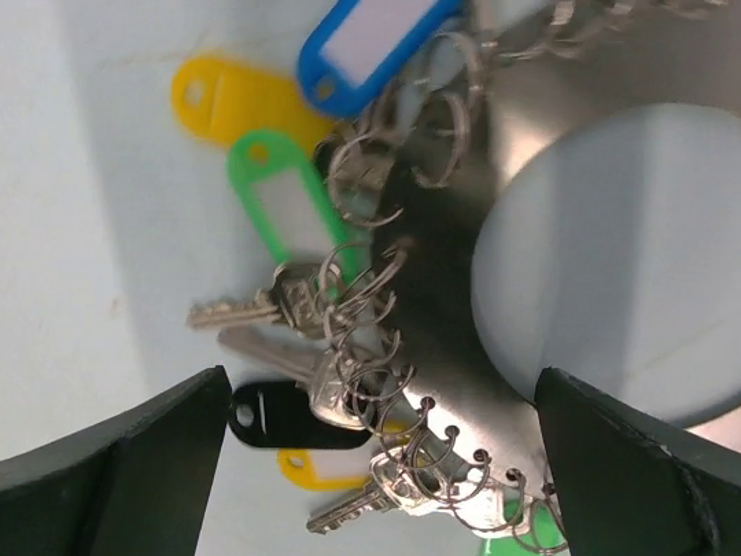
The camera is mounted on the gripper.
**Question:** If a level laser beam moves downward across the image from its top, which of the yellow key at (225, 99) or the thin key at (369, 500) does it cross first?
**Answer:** The yellow key

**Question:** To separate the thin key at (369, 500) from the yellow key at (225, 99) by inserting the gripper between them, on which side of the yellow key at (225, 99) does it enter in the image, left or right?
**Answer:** Right

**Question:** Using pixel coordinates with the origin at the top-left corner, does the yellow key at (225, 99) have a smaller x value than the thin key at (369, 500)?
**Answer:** Yes

